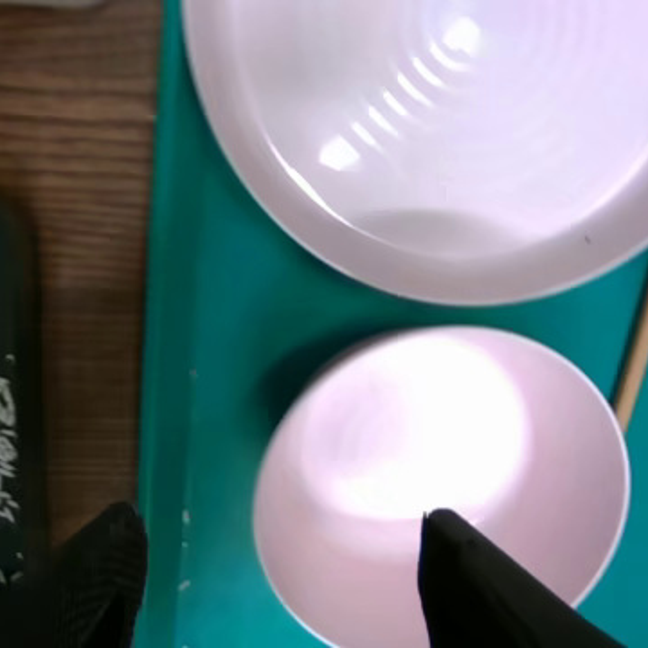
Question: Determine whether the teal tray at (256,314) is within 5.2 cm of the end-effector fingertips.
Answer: No.

